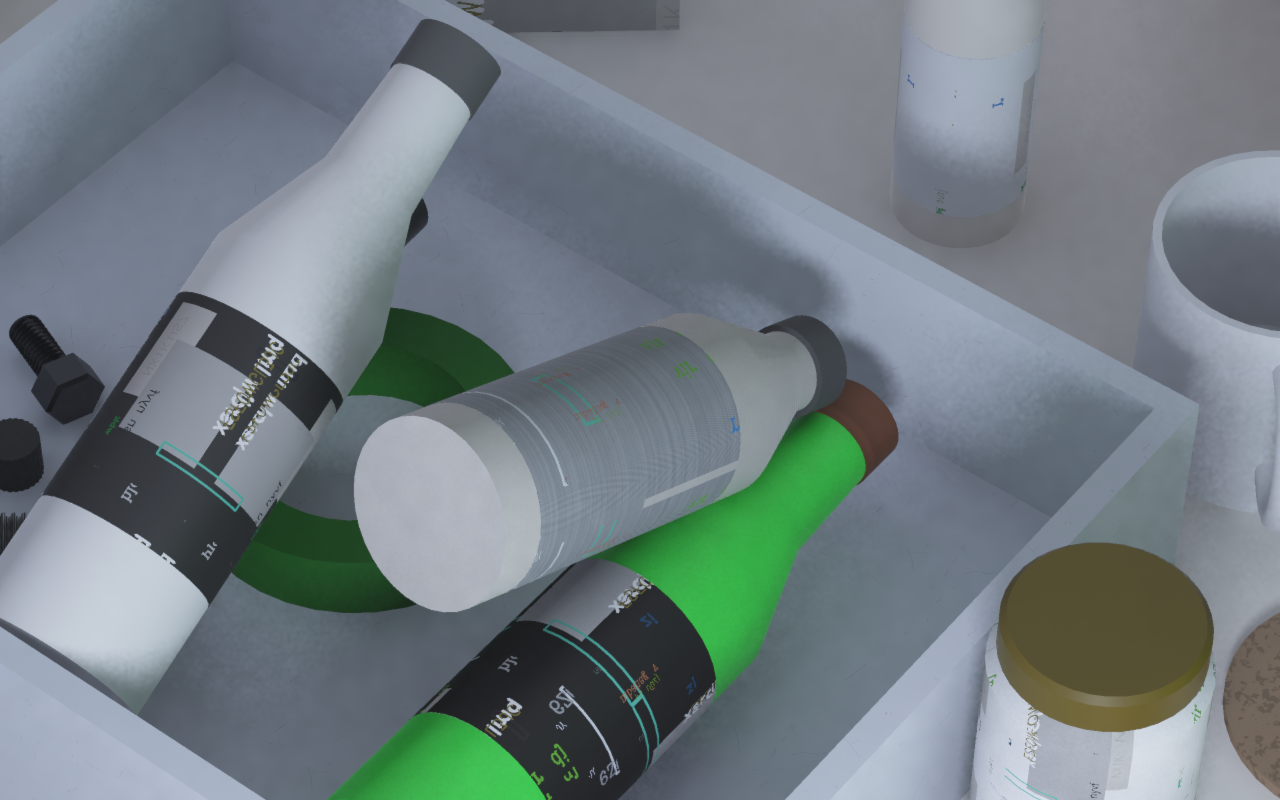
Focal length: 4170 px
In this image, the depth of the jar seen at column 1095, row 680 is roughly 115 cm.
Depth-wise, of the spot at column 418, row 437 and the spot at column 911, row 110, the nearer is the spot at column 418, row 437.
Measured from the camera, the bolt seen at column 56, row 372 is 135 cm away.
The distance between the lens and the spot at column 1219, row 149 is 146 cm.
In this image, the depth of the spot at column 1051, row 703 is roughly 115 cm.
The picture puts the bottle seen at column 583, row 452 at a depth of 118 cm.
